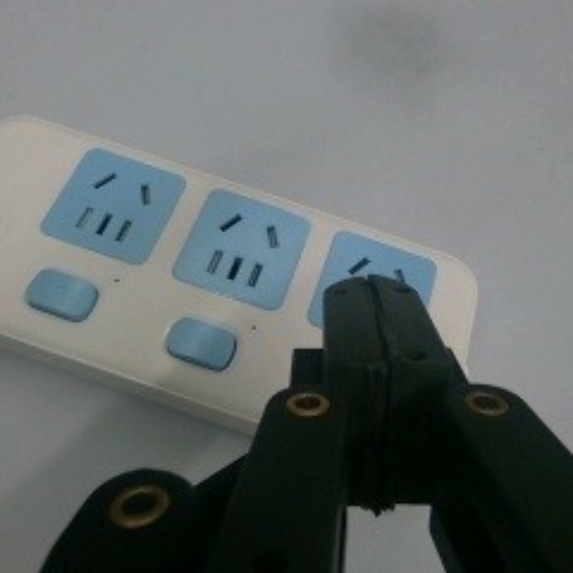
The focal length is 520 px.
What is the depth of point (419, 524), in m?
0.159
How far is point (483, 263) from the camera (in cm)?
20.1
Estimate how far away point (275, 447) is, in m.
0.063
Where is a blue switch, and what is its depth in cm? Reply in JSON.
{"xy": [199, 342], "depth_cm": 14.5}
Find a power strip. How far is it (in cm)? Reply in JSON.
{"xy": [132, 268], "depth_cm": 15.2}
